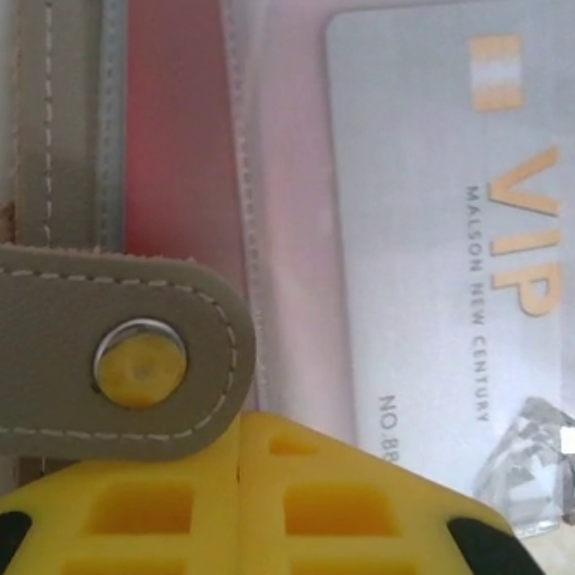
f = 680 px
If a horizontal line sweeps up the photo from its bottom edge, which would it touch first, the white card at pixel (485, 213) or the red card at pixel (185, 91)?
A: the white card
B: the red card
A: the white card
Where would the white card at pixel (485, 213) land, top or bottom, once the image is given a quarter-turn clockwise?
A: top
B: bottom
B: bottom
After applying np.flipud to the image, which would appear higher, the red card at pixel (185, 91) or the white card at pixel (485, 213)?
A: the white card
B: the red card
A: the white card
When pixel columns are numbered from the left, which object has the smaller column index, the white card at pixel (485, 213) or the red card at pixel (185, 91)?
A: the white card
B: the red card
B: the red card
